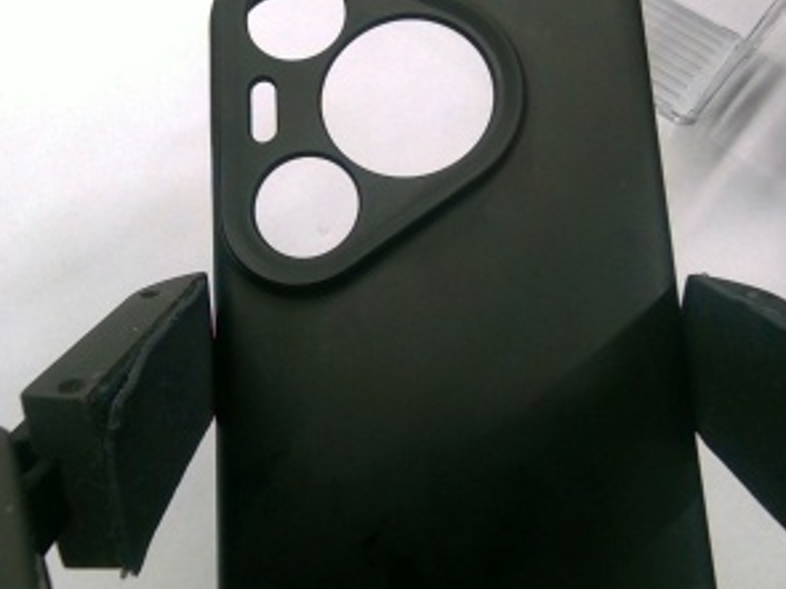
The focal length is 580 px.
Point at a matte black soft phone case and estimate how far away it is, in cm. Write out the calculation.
Location: (459, 478)
Edges: (216, 301), (674, 296)
Size in pixels = √((674 - 216)² + (301 - 296)²) = 458 px
Physical size ≈ 6.7 cm
Depth = focal length · physical size / size in pixels = 580 · 6.7 / 458 = 8.5 cm
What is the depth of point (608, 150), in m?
0.086
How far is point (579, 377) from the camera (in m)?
0.081
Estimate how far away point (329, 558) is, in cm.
8.1
